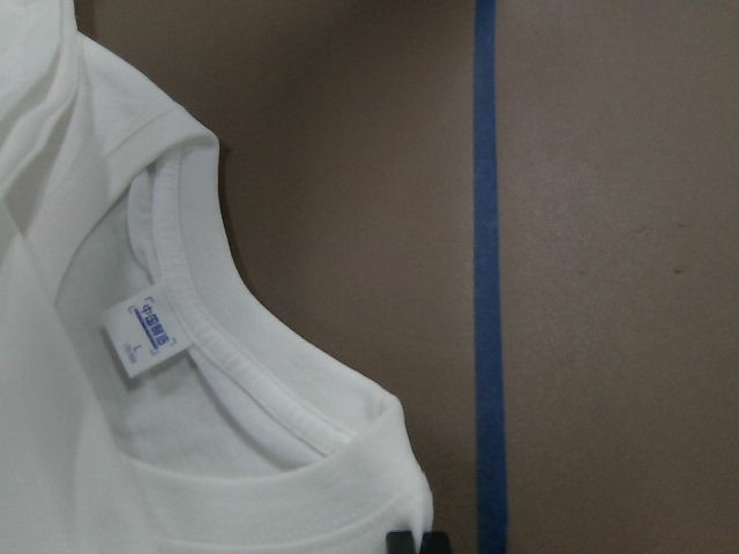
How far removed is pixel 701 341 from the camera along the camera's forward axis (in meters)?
0.197

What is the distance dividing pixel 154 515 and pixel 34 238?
125 millimetres

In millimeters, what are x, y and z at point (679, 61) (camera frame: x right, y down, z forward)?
(147, -102, 254)

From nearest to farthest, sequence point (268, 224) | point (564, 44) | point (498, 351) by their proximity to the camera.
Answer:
1. point (498, 351)
2. point (268, 224)
3. point (564, 44)

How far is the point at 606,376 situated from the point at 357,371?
9.0 centimetres

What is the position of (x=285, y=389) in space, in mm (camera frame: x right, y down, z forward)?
(-30, 40, 188)

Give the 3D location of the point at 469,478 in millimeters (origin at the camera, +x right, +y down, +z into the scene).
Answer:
(33, 69, 181)

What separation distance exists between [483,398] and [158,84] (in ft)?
0.696

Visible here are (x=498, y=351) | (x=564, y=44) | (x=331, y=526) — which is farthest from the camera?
(x=564, y=44)

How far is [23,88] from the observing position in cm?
24.8

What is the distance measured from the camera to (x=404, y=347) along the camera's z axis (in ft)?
0.659

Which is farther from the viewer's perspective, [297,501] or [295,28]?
[295,28]

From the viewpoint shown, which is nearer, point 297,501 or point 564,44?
point 297,501

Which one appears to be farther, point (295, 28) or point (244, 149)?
point (295, 28)

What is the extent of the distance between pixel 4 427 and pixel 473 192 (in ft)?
0.651

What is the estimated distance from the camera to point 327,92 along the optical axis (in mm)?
255

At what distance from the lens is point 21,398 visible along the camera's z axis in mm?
190

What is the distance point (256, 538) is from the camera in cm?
16.7

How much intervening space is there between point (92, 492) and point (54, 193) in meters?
0.126

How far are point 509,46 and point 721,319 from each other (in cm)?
15.7

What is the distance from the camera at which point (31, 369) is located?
7.68 inches

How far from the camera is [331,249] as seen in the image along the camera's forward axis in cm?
22.0

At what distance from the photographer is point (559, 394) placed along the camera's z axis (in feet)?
0.627
